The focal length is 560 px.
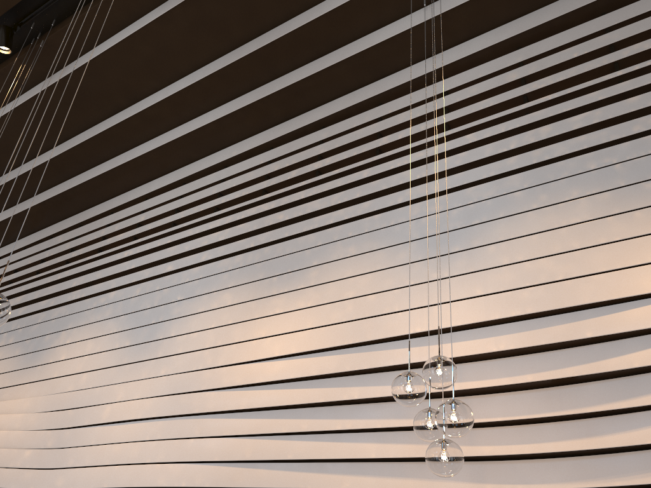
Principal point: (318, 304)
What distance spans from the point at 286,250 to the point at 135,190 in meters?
2.82

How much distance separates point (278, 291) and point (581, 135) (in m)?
2.36

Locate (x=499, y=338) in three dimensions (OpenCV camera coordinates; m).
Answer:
(1.06, 0.20, 3.31)

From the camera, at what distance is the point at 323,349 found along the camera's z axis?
3.94m

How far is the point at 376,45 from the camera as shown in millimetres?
4624

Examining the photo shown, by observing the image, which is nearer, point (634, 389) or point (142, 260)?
point (634, 389)

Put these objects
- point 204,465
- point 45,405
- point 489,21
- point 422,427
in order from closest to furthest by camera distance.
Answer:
point 422,427 → point 204,465 → point 489,21 → point 45,405

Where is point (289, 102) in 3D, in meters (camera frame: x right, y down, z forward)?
(-0.27, -1.89, 5.23)

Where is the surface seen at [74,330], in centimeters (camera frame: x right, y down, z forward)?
(-249, 27, 571)

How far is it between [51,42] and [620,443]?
593 cm

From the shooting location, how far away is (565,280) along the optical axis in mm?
3222

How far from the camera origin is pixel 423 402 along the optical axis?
355 centimetres

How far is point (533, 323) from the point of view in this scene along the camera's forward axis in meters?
3.24

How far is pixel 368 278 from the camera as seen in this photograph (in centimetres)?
397

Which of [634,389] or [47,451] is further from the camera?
[47,451]

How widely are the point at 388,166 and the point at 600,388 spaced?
2253 mm

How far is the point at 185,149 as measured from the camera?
19.4ft

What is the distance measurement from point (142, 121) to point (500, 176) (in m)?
3.83

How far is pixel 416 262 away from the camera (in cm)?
381

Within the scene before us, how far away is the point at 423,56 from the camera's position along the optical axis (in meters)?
4.68

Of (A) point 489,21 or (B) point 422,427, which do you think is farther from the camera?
(A) point 489,21

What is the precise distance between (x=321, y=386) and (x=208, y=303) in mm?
1441

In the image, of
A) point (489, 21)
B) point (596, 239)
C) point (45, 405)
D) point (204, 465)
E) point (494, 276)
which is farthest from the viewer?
point (45, 405)
